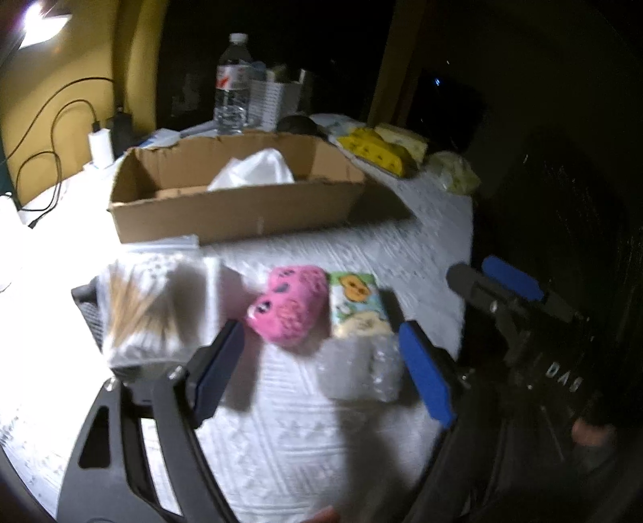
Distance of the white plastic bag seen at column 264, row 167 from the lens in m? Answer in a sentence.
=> I'd say 0.25 m.
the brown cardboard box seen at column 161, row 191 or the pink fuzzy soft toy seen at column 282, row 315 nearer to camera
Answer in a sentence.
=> The pink fuzzy soft toy is nearer the lens.
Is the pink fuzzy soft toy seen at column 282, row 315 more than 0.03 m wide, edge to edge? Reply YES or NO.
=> YES
